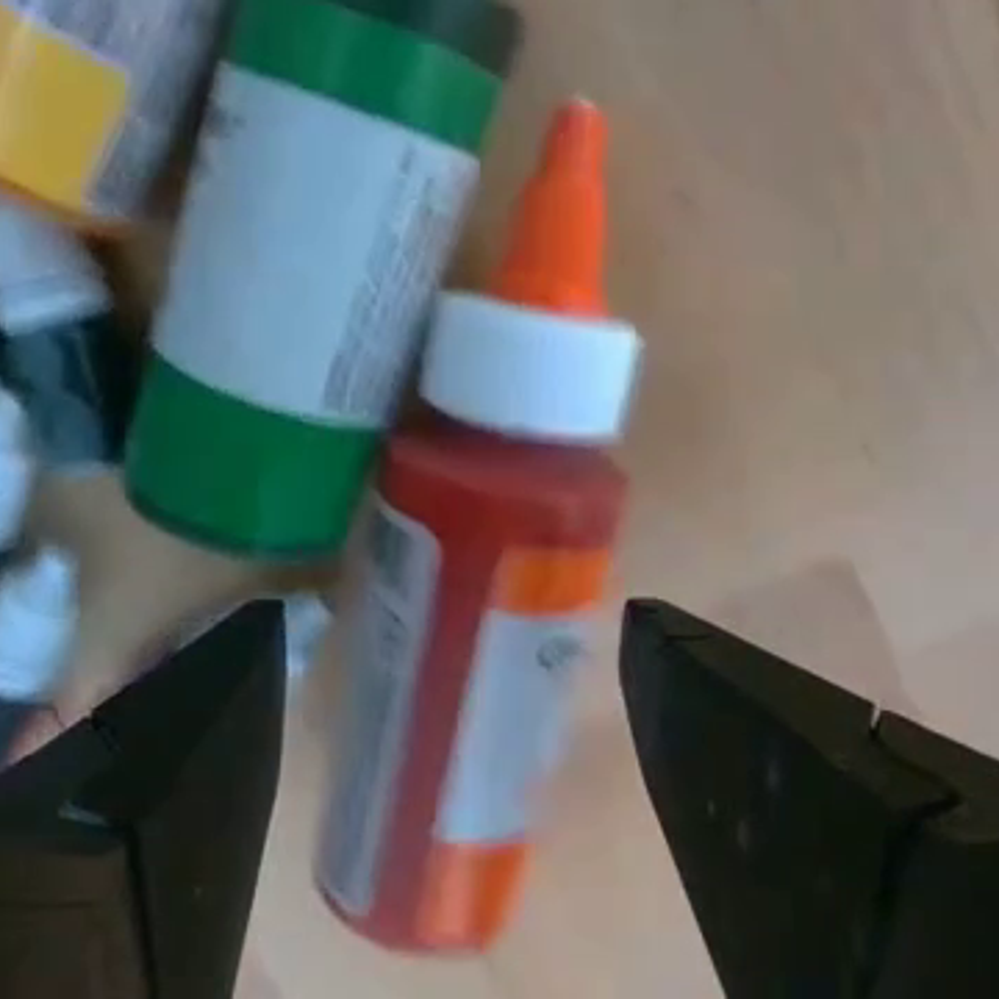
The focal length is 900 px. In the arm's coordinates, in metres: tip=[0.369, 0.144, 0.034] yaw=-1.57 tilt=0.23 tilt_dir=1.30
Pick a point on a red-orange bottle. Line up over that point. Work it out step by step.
Red-orange bottle: at (473, 611)
Going straight down, the gripper lands at: (481, 617)
Error right in the image ≈ -0.001 m
Error up in the image ≈ 0.000 m
Image right, in the arm's axes = (cos(yaw), sin(yaw)) = (cos(-1.57), sin(-1.57)) = (0.001, -1.000)
Image up, in the arm's axes = (-sin(yaw), cos(yaw)) = (1.000, 0.001)
Move = error right × image right + error up × image up = -0.001 × (0.001, -1.000) + 0.000 × (1.000, 0.001) = (0.000, 0.001) m
Goal = tip + move = (0.369, 0.144) + (0.000, 0.001) = (0.369, 0.145) m
Length of the move = √(0.000² + 0.001²) = 0.001 m
Lined up already (within 0.02 m)? 0.001 < 0.02, so yes
